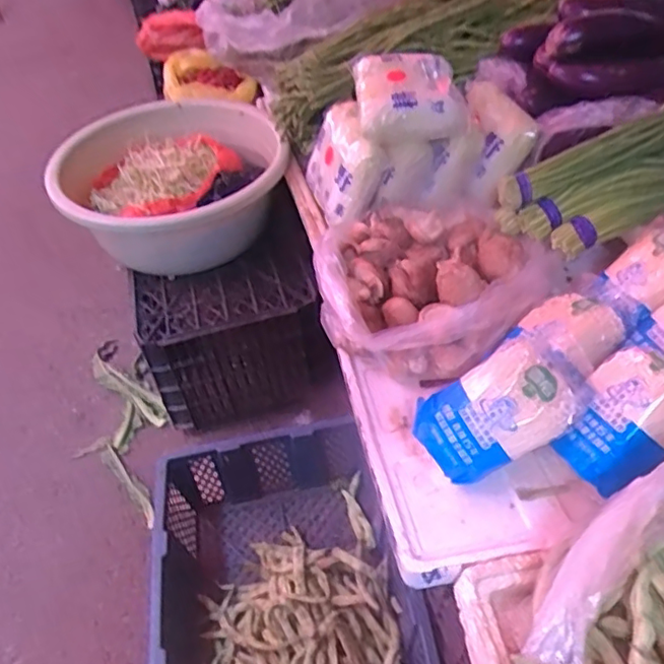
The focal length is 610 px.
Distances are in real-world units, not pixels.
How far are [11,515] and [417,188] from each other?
932 millimetres

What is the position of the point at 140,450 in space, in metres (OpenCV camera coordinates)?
(-0.372, 0.230, 1.191)

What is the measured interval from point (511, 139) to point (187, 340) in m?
0.62

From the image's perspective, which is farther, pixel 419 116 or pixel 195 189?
pixel 195 189

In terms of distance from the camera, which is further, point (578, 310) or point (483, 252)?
point (483, 252)

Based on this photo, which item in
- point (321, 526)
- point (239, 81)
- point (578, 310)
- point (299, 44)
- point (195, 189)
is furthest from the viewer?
point (239, 81)

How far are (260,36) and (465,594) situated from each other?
116.3 centimetres

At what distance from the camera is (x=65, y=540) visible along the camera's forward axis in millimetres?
1080

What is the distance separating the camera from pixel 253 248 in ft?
3.77

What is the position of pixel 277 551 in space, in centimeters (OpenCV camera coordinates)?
(-8.5, 34.6, 96.5)

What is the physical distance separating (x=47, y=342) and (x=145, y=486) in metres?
0.53

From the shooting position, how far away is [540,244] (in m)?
0.83

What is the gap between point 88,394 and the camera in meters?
1.31

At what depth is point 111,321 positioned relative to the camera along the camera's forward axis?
1475 mm

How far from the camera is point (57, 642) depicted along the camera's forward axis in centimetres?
96.0

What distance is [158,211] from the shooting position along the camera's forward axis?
1.05 meters

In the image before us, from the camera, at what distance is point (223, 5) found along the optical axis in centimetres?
162.0

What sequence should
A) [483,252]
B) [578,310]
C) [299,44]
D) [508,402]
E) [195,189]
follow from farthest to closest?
[299,44] > [195,189] > [483,252] > [578,310] > [508,402]

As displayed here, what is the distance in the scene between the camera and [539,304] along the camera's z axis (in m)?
0.76

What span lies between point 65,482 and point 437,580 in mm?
832

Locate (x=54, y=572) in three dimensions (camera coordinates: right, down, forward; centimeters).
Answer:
(-47.0, 40.6, 103.7)

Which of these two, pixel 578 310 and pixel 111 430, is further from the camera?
pixel 111 430

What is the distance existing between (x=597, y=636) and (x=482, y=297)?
15.95 inches
